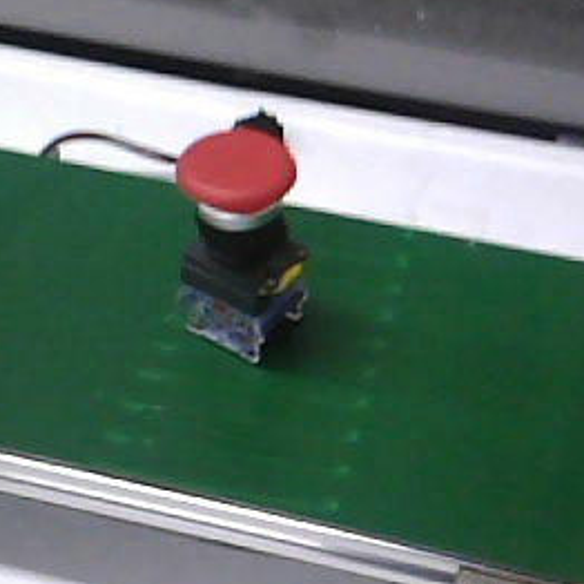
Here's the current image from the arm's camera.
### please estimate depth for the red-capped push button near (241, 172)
It's roughly 34.2 cm from the lens.

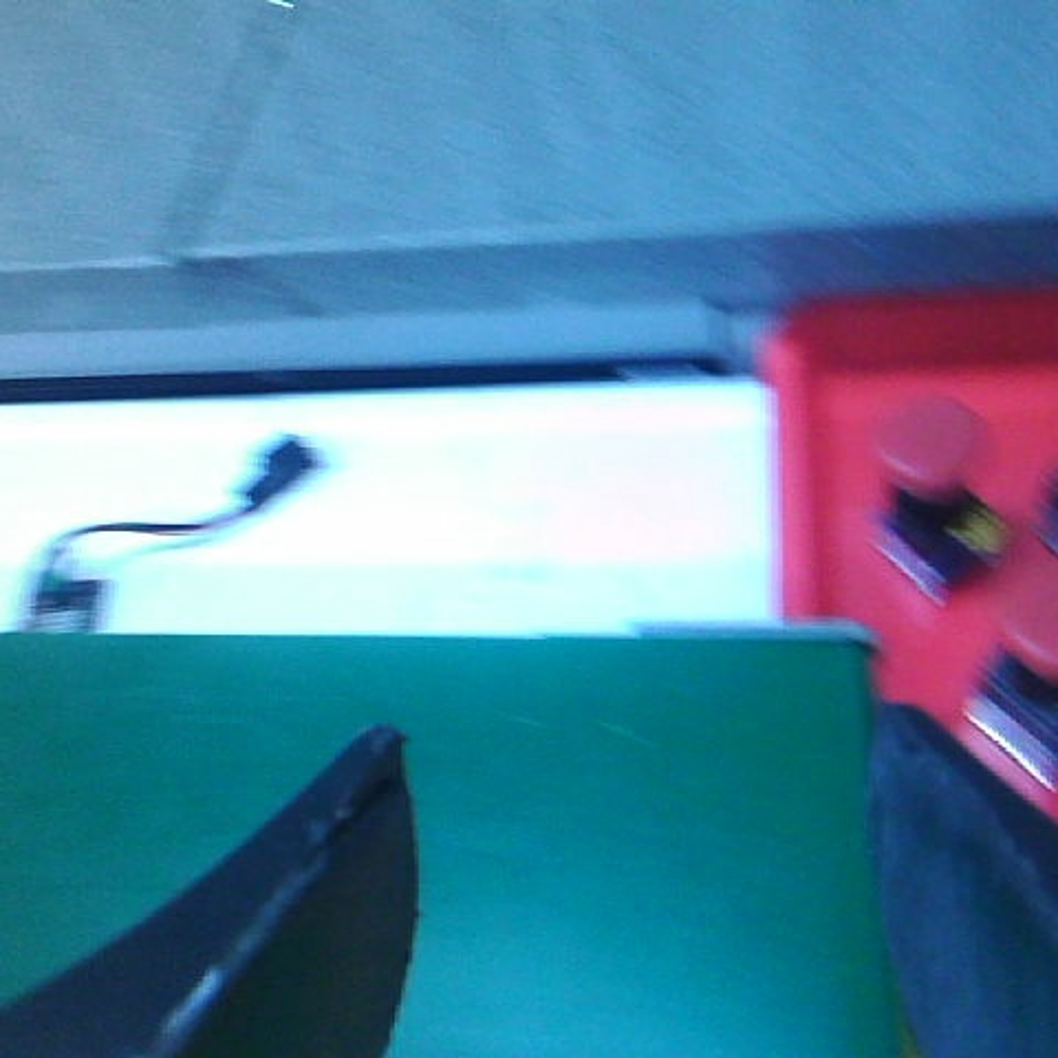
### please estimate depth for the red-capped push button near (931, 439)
It's roughly 37.0 cm from the lens.

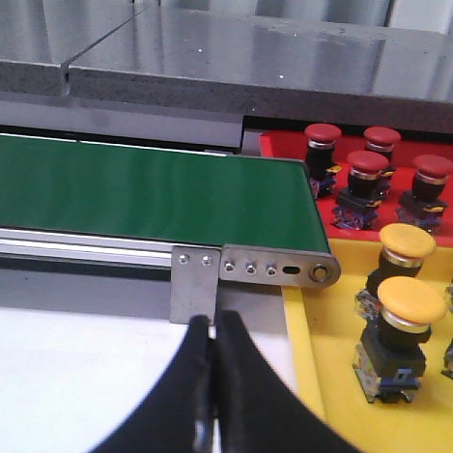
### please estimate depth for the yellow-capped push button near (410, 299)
It's roughly 27.0 cm from the lens.

